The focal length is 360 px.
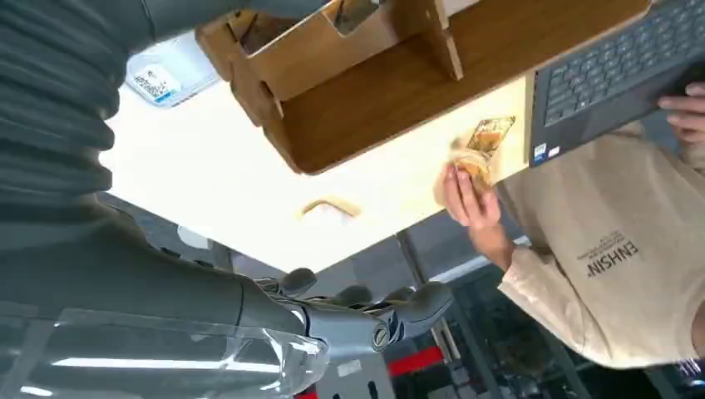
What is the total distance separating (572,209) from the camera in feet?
2.320

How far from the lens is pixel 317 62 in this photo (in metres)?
0.225

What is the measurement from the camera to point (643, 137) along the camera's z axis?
0.734 metres

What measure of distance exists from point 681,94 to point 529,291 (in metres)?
0.387

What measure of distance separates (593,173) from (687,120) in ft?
0.725

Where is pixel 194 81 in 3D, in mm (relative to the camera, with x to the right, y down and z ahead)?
(-112, -85, 250)

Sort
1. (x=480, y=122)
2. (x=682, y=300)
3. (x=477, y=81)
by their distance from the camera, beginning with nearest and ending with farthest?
1. (x=477, y=81)
2. (x=480, y=122)
3. (x=682, y=300)

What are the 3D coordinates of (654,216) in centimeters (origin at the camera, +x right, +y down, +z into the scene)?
(54.7, 2.7, 64.7)

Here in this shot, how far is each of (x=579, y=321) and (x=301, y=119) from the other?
2.258 ft

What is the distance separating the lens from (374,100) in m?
0.209

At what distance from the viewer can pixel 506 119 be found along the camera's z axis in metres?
0.447

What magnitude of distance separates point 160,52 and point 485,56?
0.644ft

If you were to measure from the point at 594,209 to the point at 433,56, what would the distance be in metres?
0.644

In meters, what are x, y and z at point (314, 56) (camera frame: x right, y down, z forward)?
(-0.024, -0.090, 0.221)

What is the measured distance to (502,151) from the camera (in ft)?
1.676

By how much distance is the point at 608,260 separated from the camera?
2.157 feet

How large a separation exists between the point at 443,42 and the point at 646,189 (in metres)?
0.701

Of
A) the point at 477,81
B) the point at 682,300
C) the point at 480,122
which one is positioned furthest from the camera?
the point at 682,300

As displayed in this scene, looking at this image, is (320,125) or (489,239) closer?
(320,125)

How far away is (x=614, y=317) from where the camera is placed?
0.640 m

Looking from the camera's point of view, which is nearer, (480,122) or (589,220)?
(480,122)

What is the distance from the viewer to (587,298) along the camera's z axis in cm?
66.5
